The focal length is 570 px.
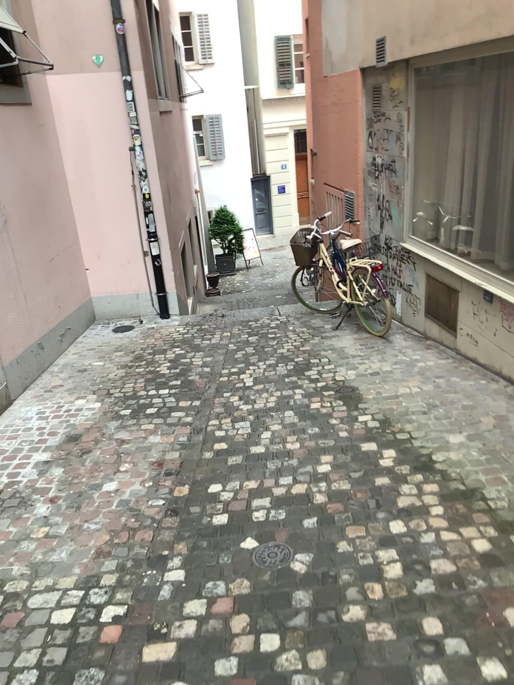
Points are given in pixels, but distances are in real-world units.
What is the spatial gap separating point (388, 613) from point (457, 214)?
12.0 feet

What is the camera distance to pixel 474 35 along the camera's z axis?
3883mm

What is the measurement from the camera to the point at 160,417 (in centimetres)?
417

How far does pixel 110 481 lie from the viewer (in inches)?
131

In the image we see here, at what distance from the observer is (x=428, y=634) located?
1989 millimetres

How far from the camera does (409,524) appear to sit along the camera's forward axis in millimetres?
2607

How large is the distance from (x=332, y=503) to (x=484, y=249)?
2.70m

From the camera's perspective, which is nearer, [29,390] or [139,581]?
[139,581]

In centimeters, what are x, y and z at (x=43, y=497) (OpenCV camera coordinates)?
(-120, 92, 321)

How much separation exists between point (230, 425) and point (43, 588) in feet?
5.69

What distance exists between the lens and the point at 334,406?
405cm

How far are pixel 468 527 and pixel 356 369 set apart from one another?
2.24 meters

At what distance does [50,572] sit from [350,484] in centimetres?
152

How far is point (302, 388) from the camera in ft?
14.7

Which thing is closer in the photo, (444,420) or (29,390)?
(444,420)

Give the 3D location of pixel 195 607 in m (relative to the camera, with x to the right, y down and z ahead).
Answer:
(-0.24, 1.08, 2.26)

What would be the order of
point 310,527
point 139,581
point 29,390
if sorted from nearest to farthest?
point 139,581 < point 310,527 < point 29,390

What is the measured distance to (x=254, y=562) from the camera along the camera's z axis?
8.18 ft

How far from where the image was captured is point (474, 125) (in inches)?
179

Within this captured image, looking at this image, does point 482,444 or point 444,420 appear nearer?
point 482,444

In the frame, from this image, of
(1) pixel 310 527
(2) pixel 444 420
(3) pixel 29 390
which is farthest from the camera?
(3) pixel 29 390

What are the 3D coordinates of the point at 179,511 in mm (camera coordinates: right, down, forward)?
(-398, 917, 2957)

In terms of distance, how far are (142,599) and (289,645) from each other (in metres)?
0.67
